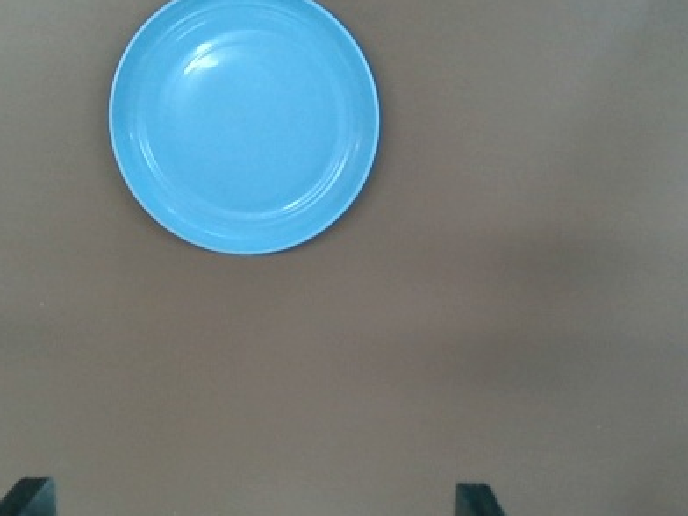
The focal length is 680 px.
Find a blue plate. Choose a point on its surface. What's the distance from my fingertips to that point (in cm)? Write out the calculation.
Where the fingertips would meet: pixel (261, 499), depth ≈ 16.4 cm
Blue plate: pixel (244, 114), depth ≈ 51.9 cm
Forward = object depth - fingertip depth = 51.9 - 16.4 = 35.5 cm
Right of the fingertips ≈ -3.6 cm
Down from the fingertips ≈ -16.4 cm
Distance = √(forward² + right² + down²) = √(35.5² + (-3.6)² + (-16.4)²) = 39.3 cm
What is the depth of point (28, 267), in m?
0.55
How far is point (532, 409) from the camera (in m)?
0.58
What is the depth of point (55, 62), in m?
0.51
